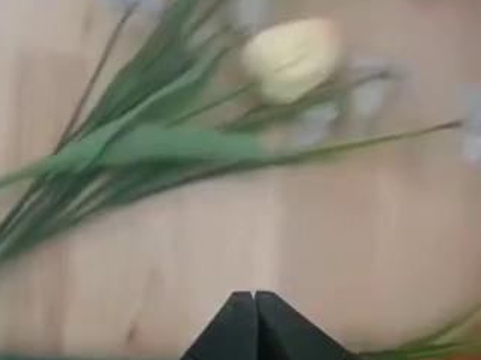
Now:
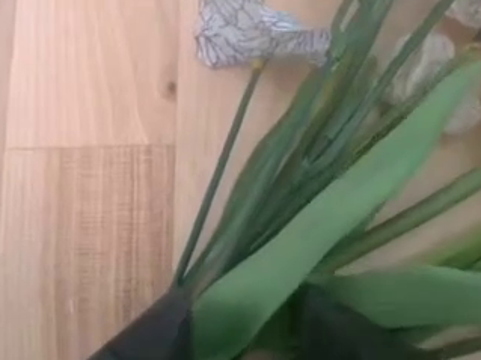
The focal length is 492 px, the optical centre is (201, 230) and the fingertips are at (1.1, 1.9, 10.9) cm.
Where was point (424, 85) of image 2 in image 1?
[202, 47]
